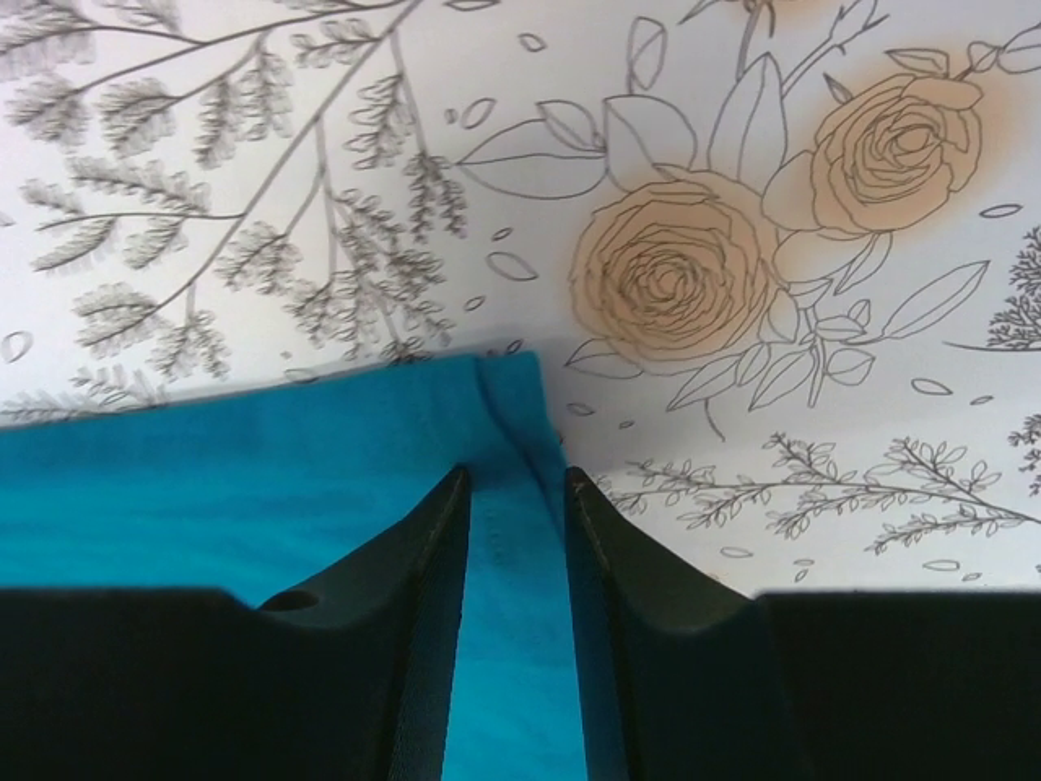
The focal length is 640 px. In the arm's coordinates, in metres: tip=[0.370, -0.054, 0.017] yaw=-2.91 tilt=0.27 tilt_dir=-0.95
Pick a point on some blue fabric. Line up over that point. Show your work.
Blue fabric: pixel (239, 495)
Spot straight below the gripper: (517, 467)
Error right in the image ≈ -0.072 m
Error up in the image ≈ -0.014 m
Image right, in the arm's axes = (cos(yaw), sin(yaw)) = (cos(-2.91), sin(-2.91)) = (-0.973, -0.230)
Image up, in the arm's axes = (-sin(yaw), cos(yaw)) = (0.230, -0.973)
Move = error right × image right + error up × image up = -0.072 × (-0.973, -0.230) + (-0.014) × (0.230, -0.973) = (0.067, 0.030) m
New position = tip + move = (0.370, -0.054) + (0.067, 0.030) = (0.437, -0.024) m
Distance to move = √(0.067² + 0.030²) = 0.073 m
Lined up before the move (within 0.02 m)? 0.073 ≥ 0.02, so no
